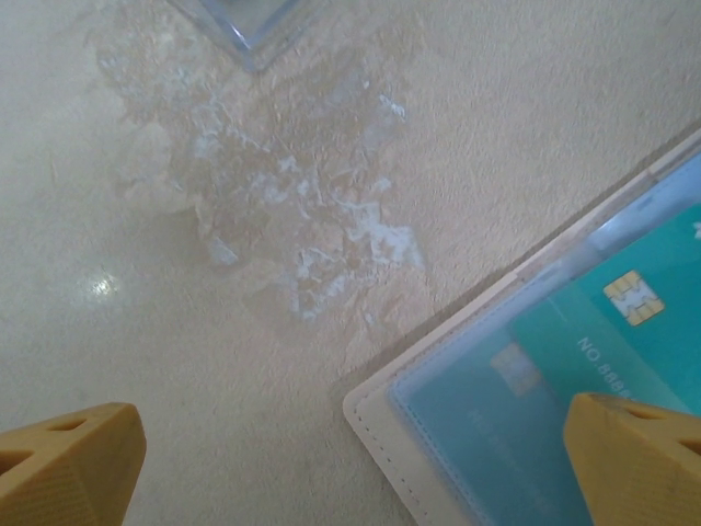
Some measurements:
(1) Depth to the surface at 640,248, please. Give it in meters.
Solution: 0.102 m
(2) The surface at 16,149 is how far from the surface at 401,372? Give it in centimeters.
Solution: 16.8 cm
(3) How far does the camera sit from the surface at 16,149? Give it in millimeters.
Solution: 164 mm
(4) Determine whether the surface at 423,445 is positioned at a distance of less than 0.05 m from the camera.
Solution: No
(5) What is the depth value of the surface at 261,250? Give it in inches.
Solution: 5.3 in
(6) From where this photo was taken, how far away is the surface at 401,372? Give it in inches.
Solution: 4.6 in
